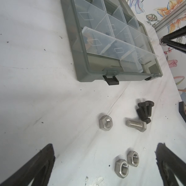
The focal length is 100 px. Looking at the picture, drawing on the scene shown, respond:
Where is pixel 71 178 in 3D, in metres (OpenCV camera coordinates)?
(-0.028, 0.108, 0.149)

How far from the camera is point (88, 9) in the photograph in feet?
0.661

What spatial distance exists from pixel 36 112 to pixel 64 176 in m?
0.088

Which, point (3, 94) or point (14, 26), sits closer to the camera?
point (3, 94)

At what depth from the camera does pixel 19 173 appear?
0.230 ft

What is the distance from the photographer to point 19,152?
13.2cm

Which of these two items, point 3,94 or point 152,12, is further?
point 152,12

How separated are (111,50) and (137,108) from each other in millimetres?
159

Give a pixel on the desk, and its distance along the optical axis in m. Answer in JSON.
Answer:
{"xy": [22, 96], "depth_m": 0.148}

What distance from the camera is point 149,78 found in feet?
1.038

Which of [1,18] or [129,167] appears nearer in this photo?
[1,18]

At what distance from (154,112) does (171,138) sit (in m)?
0.113

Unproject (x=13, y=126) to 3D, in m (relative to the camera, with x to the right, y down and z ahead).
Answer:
(-0.092, 0.036, 0.135)

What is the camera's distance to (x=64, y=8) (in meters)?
0.213

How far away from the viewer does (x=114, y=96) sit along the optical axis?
239 mm

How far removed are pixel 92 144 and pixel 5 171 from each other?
0.348ft

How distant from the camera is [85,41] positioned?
18.9 cm

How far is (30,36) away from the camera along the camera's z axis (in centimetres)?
17.7
